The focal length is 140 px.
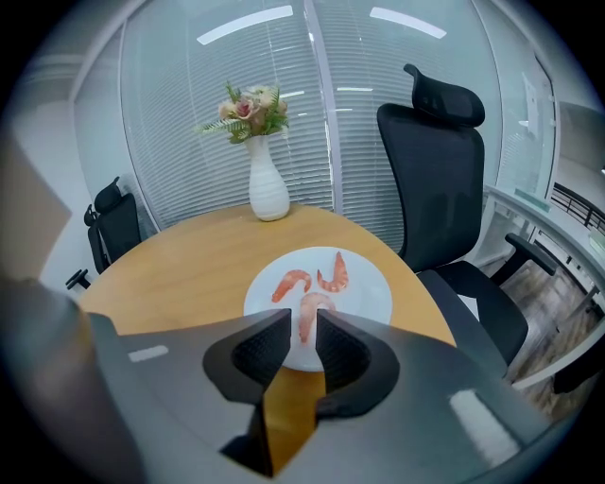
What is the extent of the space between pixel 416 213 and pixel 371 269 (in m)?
0.317

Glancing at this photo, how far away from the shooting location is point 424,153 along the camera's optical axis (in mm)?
286

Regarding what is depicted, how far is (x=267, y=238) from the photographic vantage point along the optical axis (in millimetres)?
274

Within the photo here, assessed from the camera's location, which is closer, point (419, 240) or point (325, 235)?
point (325, 235)

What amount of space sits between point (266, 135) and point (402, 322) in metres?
0.378

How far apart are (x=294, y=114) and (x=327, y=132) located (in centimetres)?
13.3

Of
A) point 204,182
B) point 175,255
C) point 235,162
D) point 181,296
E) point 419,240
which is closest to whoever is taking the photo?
point 181,296

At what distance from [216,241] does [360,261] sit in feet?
1.003

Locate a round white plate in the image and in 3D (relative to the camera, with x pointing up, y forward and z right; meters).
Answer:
(364, 297), at (-0.055, 0.129, 0.059)

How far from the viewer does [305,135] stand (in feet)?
1.446

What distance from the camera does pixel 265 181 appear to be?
1.012 feet

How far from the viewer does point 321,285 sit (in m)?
0.152

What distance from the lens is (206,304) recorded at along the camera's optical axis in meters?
0.154

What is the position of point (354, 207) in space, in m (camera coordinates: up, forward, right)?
(0.143, 0.570, 0.212)

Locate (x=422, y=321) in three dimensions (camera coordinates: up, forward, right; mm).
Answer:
(-75, 100, 109)

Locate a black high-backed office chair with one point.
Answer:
(441,180)

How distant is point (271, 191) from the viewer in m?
0.317

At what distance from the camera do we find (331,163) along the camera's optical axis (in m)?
0.483
